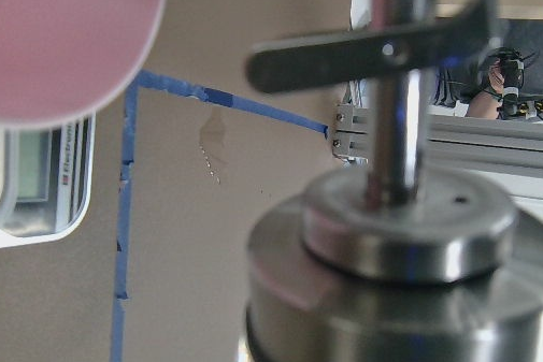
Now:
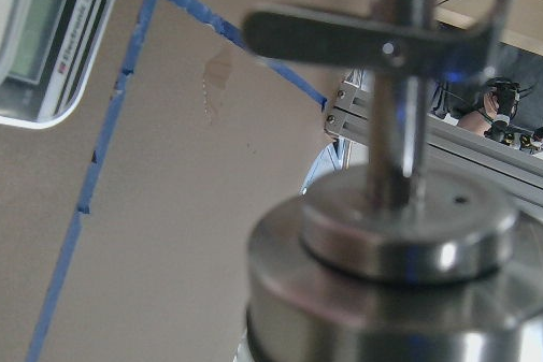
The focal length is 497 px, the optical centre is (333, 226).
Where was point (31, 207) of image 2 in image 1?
[74, 307]
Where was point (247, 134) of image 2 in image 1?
[258, 182]
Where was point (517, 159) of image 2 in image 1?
[529, 131]
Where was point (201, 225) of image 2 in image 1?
[237, 278]
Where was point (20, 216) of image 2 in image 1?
[66, 317]
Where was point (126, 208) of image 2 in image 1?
[161, 283]
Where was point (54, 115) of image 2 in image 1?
[70, 221]
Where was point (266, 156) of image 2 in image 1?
[282, 196]
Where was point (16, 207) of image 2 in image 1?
[60, 311]
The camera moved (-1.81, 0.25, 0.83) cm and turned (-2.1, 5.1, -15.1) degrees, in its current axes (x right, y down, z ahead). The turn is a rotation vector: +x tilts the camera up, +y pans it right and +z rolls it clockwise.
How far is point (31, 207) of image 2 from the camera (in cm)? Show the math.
In image 1: (74, 307)
Lens distortion: small
Corrected for the turn = (74, 307) rotated by (2.1, -5.1, 15.1) degrees = (5, 213)
Shift in x = 5 - 31 = -26 px
Pixels from centre = 5 - 333 = -328 px
Depth = (focal length · move right - pixels from centre · move ahead) / shift = (497 · (-1.81) - (-328) · 0.83) / (-26) = (-899.57 - (-272.24)) / (-26) = -627.33 / (-26) = 24.1 cm
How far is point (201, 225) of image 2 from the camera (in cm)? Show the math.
In image 1: (237, 278)
Lens distortion: small
Corrected for the turn = (237, 278) rotated by (2.1, -5.1, 15.1) degrees = (183, 228)
Shift in x = 183 - 201 = -18 px
Pixels from centre = 183 - 333 = -150 px
Depth = (focal length · move right - pixels from centre · move ahead) / shift = (497 · (-1.81) - (-150) · 0.83) / (-18) = (-899.57 - (-124.5)) / (-18) = -775.07 / (-18) = 43.1 cm
